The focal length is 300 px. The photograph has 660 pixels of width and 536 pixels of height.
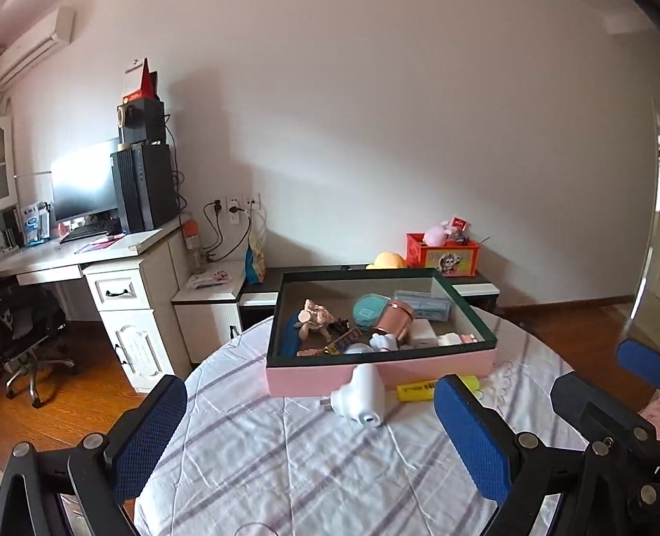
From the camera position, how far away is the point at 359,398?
0.272 meters

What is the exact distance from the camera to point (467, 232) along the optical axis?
1.531m

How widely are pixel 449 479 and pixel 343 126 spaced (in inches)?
55.15

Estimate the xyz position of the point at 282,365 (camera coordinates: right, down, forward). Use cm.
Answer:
(-5.0, 10.4, 30.6)

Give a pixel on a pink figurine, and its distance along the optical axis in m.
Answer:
[317,313], 0.392 m

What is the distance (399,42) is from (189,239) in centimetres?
143.9

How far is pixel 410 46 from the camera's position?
3.862ft

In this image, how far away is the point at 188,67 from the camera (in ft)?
3.694

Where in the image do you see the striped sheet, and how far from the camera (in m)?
(314,481), 0.217 m

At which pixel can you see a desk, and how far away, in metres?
[72, 258], 0.873 metres

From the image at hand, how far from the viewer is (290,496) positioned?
201 millimetres

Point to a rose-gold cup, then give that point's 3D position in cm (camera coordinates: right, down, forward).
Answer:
[392,318], at (8.4, 6.6, 38.8)

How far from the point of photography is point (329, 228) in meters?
1.478

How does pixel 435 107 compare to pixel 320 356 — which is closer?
pixel 320 356

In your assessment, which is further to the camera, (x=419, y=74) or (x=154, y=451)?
(x=419, y=74)

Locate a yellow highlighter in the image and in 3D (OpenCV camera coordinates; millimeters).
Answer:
[414,390], at (99, 138, 315)

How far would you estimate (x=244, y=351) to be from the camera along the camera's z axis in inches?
15.64

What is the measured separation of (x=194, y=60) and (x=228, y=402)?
1551 millimetres

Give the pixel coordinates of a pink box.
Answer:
[436,365]

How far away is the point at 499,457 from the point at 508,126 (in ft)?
5.969

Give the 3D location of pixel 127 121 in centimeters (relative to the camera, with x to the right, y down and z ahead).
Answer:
(-83.0, -64.2, 93.7)

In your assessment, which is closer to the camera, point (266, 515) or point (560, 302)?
point (266, 515)

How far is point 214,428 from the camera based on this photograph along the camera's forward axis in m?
0.267
